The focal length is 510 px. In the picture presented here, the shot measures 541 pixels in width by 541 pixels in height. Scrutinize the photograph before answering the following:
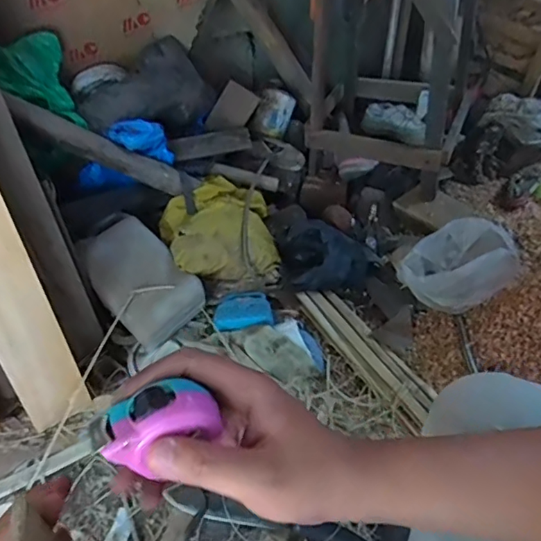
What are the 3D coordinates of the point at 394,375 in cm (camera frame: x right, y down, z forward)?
(25.0, 21.2, 103.7)

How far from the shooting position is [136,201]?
4.046 feet

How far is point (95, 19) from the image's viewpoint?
1.148 metres

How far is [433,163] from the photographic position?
1.290 meters

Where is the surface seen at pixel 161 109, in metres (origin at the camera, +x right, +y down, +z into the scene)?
(-0.249, -0.370, 1.179)

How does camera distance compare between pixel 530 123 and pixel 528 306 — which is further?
pixel 530 123

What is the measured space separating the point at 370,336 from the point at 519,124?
779 mm

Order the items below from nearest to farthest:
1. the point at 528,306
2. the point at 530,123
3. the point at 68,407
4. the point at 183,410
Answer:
the point at 183,410 < the point at 68,407 < the point at 528,306 < the point at 530,123

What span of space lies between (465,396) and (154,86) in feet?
3.261

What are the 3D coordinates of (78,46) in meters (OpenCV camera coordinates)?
(-0.440, -0.513, 1.181)

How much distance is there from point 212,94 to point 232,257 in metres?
0.458

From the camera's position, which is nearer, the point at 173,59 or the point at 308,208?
the point at 173,59

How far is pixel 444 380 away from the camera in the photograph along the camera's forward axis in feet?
3.474

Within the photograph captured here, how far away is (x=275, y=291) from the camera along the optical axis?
1.230 metres

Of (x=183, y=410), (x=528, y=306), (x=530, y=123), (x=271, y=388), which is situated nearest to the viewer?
(x=183, y=410)

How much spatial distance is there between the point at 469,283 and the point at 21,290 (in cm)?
87.2

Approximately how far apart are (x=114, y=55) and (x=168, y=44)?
13.2cm

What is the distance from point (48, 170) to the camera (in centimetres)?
114.2

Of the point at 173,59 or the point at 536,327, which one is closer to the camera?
the point at 536,327

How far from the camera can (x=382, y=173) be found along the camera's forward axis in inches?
58.09

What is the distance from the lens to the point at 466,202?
55.80 inches

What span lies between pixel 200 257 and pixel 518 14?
1198 millimetres

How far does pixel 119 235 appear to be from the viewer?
44.87 inches
